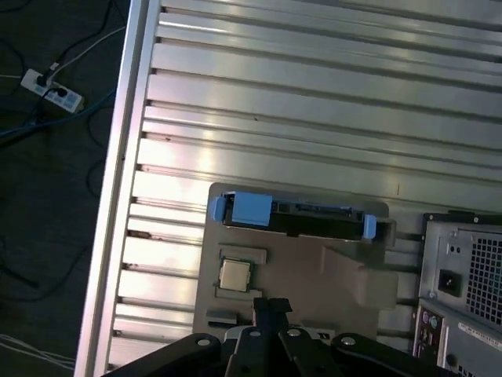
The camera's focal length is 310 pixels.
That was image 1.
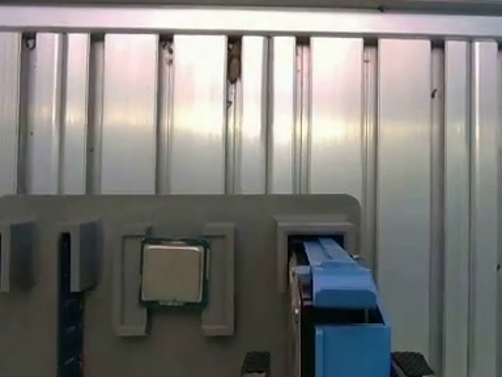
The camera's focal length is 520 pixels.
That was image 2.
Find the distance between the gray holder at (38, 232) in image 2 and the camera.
roughly 11.7 inches

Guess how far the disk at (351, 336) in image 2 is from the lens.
roughly 5.5 inches

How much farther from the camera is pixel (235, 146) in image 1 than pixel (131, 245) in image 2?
3.7 inches

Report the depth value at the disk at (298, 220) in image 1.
roughly 8.7 inches

